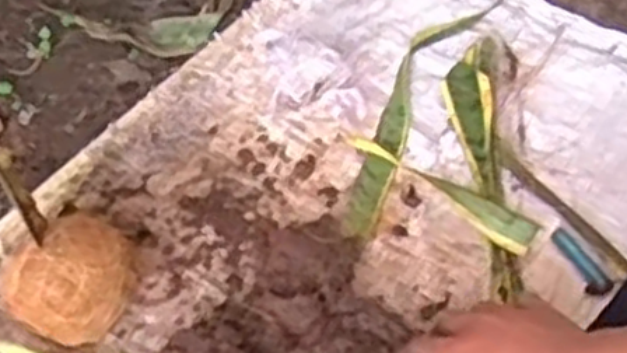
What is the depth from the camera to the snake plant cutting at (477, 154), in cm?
80.3
